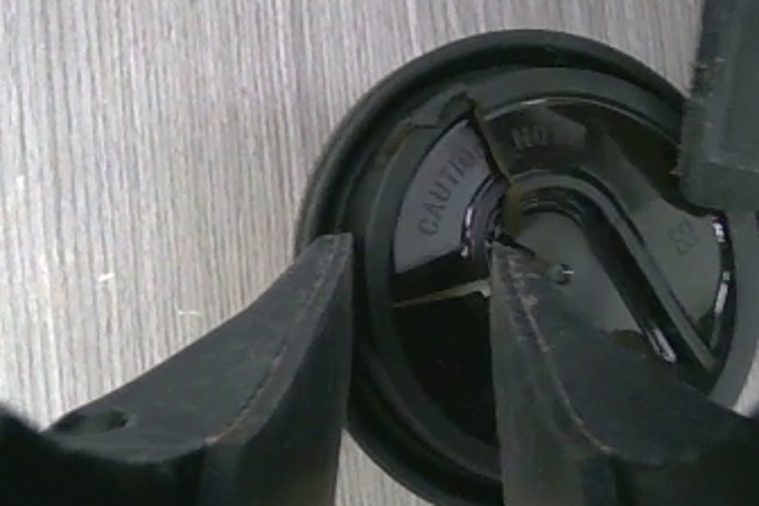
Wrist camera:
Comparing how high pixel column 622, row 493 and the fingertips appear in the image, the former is lower.
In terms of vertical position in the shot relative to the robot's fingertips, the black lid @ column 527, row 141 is further up.
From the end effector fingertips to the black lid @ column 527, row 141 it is 1.2 inches.
